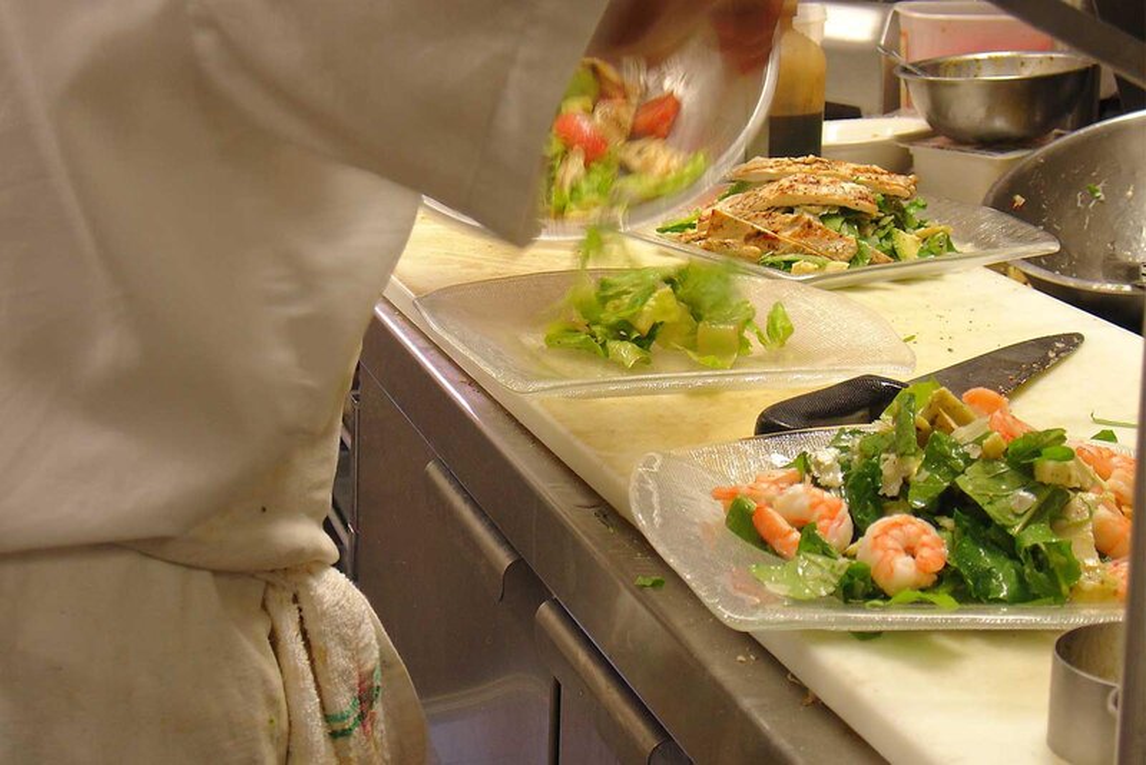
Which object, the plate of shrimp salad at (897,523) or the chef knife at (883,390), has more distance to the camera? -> The chef knife.
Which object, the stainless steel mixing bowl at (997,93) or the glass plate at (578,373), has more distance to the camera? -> The stainless steel mixing bowl.
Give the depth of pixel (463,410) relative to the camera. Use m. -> 1.455 m.
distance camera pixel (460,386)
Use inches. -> 58.8 in.
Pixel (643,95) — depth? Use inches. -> 46.4 in.
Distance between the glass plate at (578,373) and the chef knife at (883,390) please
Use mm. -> 216 mm.
